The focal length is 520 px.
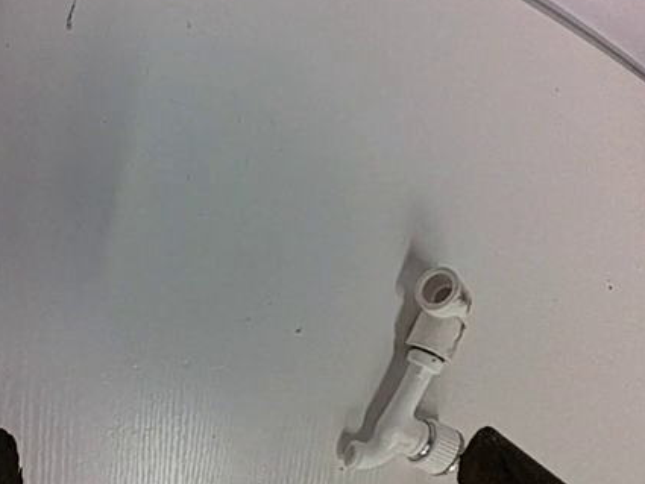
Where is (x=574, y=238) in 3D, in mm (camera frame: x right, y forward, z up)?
(264, 500, -1)

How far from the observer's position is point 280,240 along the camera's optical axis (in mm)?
345

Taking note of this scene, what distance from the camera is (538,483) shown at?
8.0 cm

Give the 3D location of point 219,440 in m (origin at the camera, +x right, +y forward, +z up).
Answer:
(-0.063, 0.312, -0.129)

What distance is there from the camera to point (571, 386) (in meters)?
0.480

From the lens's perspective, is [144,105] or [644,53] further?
[644,53]

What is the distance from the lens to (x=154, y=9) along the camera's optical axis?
1.047 ft

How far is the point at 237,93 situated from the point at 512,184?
0.269 meters

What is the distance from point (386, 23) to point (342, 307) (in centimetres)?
24.0

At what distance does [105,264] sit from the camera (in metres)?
0.290

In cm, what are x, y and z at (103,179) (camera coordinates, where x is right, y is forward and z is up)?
(-13.3, 29.4, 3.7)

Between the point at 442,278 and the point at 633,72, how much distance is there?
0.539 m

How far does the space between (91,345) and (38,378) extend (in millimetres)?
39

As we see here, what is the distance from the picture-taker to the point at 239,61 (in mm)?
345

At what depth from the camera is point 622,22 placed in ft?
1.950

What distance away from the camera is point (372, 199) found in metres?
0.384

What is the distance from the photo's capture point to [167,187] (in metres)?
0.313

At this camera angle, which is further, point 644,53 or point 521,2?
point 644,53

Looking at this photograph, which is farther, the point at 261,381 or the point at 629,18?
the point at 629,18

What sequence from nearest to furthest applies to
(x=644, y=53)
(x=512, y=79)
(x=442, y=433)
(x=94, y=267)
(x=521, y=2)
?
1. (x=94, y=267)
2. (x=442, y=433)
3. (x=512, y=79)
4. (x=521, y=2)
5. (x=644, y=53)

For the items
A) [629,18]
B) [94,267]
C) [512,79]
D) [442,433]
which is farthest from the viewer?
[629,18]

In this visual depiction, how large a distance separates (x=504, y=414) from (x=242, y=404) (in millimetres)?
245

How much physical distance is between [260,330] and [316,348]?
0.043m
